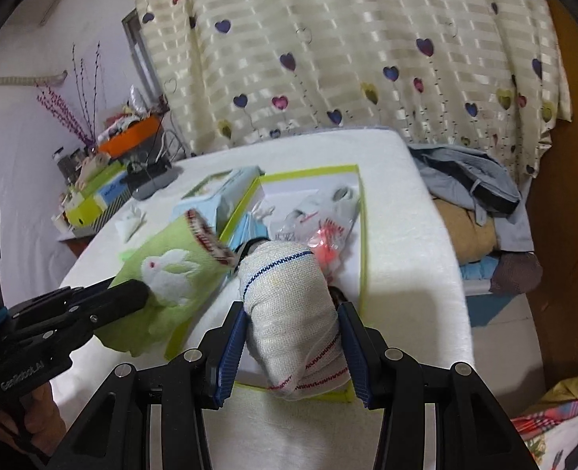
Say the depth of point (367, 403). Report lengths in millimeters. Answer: 62 millimeters
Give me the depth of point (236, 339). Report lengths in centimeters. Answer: 9.1 centimeters
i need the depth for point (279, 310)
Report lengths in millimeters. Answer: 100 millimeters
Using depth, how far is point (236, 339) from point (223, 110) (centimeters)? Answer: 77.7 centimeters
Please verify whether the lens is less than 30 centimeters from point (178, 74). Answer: no
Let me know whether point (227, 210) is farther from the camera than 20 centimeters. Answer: yes
